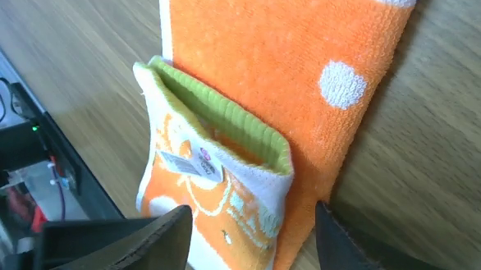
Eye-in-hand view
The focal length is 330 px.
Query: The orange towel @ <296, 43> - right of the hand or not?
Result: Yep.
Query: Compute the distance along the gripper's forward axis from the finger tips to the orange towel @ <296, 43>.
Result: I'd say 3.1 centimetres.
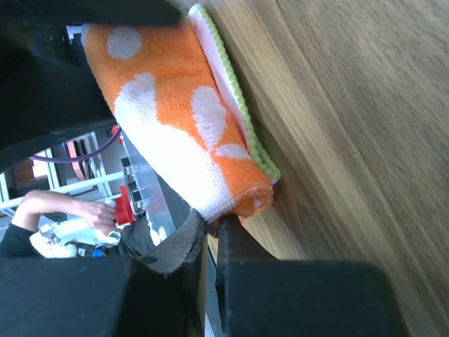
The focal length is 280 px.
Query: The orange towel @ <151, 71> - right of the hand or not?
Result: Nope.
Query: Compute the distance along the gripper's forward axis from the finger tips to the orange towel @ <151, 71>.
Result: I'd say 4.2 centimetres.
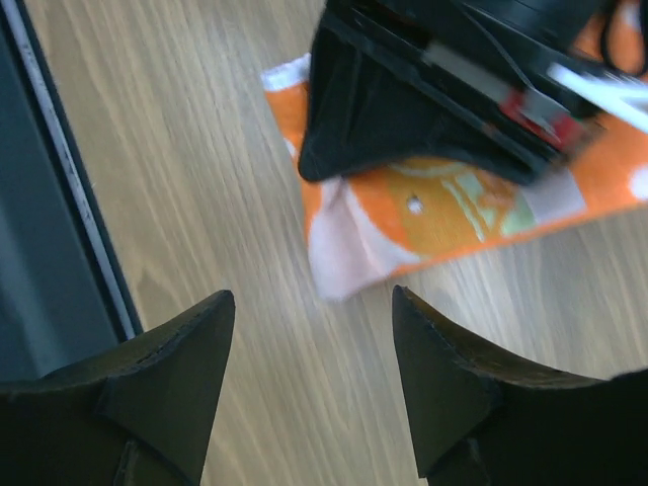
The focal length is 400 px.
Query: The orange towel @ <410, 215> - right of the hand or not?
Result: Yep.
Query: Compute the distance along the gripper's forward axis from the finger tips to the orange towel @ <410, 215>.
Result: I'd say 5.6 centimetres.
